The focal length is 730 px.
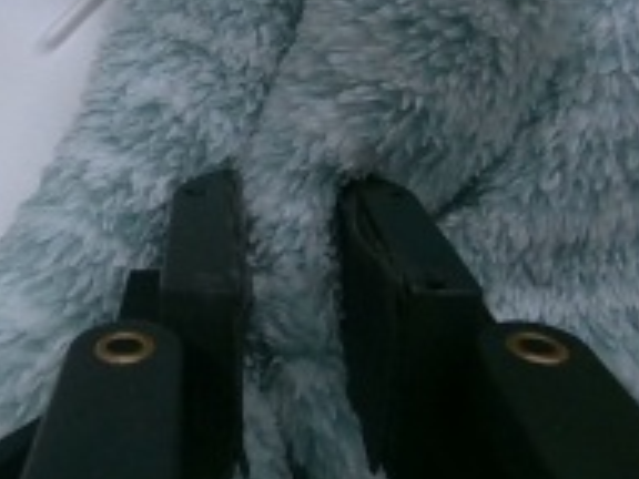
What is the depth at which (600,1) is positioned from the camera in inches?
5.66

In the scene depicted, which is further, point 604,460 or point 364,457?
point 364,457

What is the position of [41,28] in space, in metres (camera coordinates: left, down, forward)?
(0.056, -0.043, 0.138)

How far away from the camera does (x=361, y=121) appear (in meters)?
0.099

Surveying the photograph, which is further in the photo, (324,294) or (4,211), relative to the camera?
(4,211)

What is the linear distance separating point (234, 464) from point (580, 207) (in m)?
0.065

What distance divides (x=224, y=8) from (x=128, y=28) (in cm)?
1.5

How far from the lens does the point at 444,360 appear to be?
7.7 centimetres

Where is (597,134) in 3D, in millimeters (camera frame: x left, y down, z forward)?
(-44, -17, 122)

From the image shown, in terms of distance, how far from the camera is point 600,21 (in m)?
0.140

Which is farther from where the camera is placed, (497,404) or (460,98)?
(460,98)

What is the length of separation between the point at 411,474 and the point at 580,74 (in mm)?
80

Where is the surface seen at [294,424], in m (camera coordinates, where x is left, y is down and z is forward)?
(0.003, 0.023, 0.092)

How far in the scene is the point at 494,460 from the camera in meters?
0.071

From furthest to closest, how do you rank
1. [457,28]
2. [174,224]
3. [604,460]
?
[457,28] → [174,224] → [604,460]

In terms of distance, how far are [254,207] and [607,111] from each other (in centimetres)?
6.5

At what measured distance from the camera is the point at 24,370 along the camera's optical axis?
0.087 m

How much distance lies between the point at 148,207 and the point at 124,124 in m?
0.013

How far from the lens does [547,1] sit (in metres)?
0.124

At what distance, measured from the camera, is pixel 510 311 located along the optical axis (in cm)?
10.4

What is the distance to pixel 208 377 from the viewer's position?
7.6cm

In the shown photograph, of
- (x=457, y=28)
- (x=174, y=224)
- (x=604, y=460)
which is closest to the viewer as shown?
(x=604, y=460)

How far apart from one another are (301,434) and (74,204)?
0.041 metres
